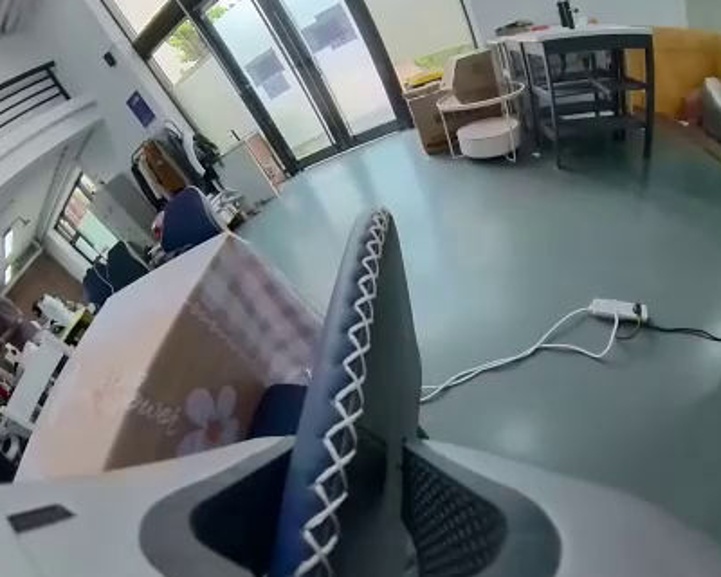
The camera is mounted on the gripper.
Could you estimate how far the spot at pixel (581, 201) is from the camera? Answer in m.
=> Approx. 1.182 m
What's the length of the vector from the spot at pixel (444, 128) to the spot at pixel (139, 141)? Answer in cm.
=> Approx. 404.1 cm
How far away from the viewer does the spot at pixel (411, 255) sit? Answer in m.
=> Approx. 1.442 m
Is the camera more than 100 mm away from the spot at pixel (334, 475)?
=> Nope
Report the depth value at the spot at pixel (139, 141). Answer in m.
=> Approx. 3.032 m
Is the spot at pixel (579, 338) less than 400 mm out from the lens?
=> Nope
